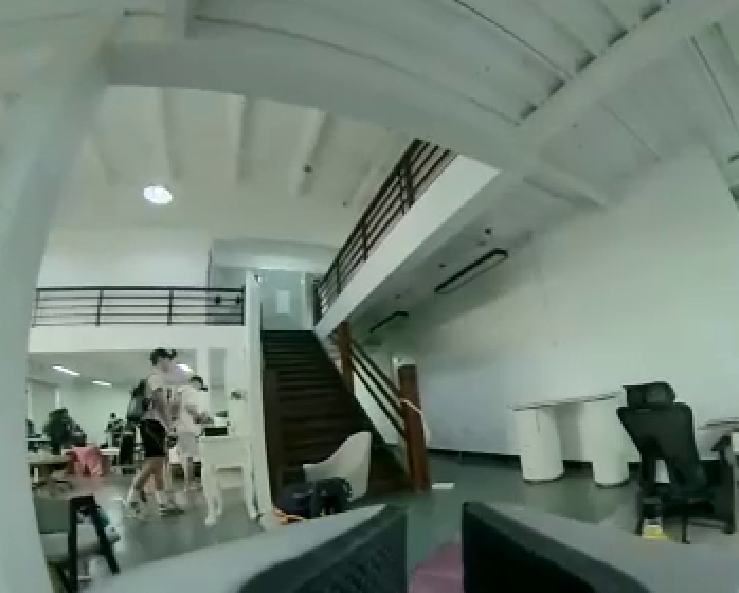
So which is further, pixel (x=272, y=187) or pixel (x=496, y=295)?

pixel (x=272, y=187)

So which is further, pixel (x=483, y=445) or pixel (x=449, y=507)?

pixel (x=483, y=445)

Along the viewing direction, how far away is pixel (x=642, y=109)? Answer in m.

1.62 m

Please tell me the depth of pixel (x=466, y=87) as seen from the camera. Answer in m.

1.70 m

